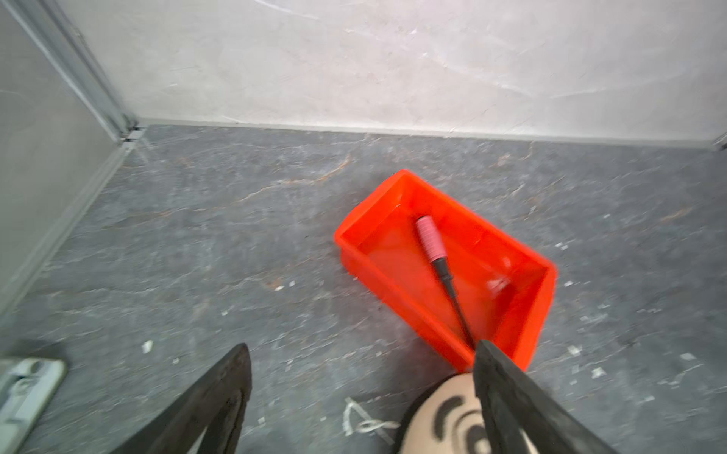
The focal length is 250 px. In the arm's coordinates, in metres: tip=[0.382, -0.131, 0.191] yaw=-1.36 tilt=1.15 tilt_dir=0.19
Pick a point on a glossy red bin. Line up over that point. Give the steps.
Glossy red bin: pixel (503, 275)
Spot straight below the gripper: (350, 408)
Gap right in the picture ≈ 0.180 m
Gap up in the picture ≈ 0.119 m
Picture right, in the arm's axes = (cos(yaw), sin(yaw)) = (cos(-1.36), sin(-1.36)) = (0.209, -0.978)
Picture up, in the arm's axes = (-sin(yaw), cos(yaw)) = (0.978, 0.209)
Move = gap right × picture right + gap up × picture up = 0.180 × (0.209, -0.978) + 0.119 × (0.978, 0.209) = (0.154, -0.151) m
Goal = tip + move = (0.382, -0.131) + (0.154, -0.151) = (0.536, -0.282) m
Distance to move = √(0.154² + (-0.151)²) = 0.216 m
Lined up before moving (within 0.02 m)? 0.216 ≥ 0.02, so no
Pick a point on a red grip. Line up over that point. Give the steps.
Red grip: pixel (430, 237)
Spot straight below the gripper: (350, 408)
Gap right in the picture ≈ 0.094 m
Gap up in the picture ≈ 0.158 m
Picture right, in the arm's axes = (cos(yaw), sin(yaw)) = (cos(-1.36), sin(-1.36)) = (0.209, -0.978)
Picture up, in the arm's axes = (-sin(yaw), cos(yaw)) = (0.978, 0.209)
Move = gap right × picture right + gap up × picture up = 0.094 × (0.209, -0.978) + 0.158 × (0.978, 0.209) = (0.174, -0.059) m
Goal = tip + move = (0.382, -0.131) + (0.174, -0.059) = (0.556, -0.190) m
Distance to move = √(0.174² + (-0.059)²) = 0.184 m
Lined up before moving (within 0.02 m)? 0.184 ≥ 0.02, so no
